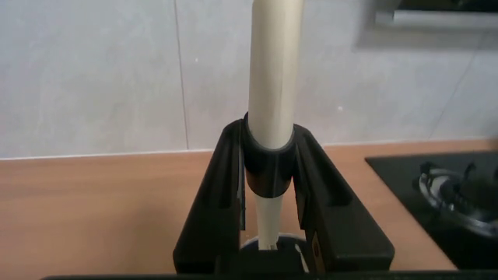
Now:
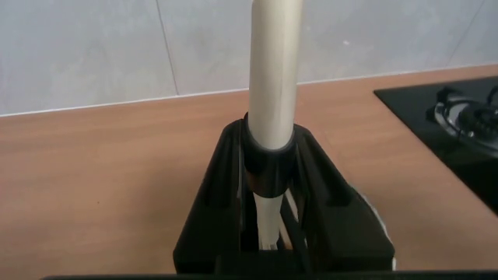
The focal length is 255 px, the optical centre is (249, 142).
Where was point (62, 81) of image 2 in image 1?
[86, 130]
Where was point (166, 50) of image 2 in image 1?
[183, 110]
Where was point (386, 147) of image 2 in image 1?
[375, 213]
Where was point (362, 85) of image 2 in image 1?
[355, 152]
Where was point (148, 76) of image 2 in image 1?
[163, 131]
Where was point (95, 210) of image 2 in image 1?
[106, 259]
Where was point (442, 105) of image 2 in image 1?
[425, 176]
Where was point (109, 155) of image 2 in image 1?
[122, 205]
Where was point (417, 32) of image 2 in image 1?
[403, 108]
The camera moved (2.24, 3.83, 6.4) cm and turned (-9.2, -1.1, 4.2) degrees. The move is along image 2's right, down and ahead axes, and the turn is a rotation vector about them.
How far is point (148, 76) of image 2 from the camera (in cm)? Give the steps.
Match in image 1: (163, 131)
Lens distortion: small
Corrected for the turn = (163, 131) rotated by (9.2, 1.1, -4.2) degrees = (165, 96)
Disparity in y = 96 - 76 = 20 px
Pixels from centre = 96 - 142 = -46 px
Depth = (focal length · move down - pixels from centre · move ahead) / disparity = (255 · 3.83 - (-46) · 6.4) / 20 = (976.65 - (-294.4)) / 20 = 1271.05 / 20 = 63.6 cm
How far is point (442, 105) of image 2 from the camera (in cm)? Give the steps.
Match in image 1: (425, 176)
Lens distortion: small
Corrected for the turn = (425, 176) rotated by (9.2, 1.1, -4.2) degrees = (432, 122)
Disparity in y = 122 - 105 = 17 px
Pixels from centre = 122 - 142 = -20 px
Depth = (focal length · move down - pixels from centre · move ahead) / disparity = (255 · 3.83 - (-20) · 6.4) / 17 = (976.65 - (-128)) / 17 = 1104.65 / 17 = 65.0 cm
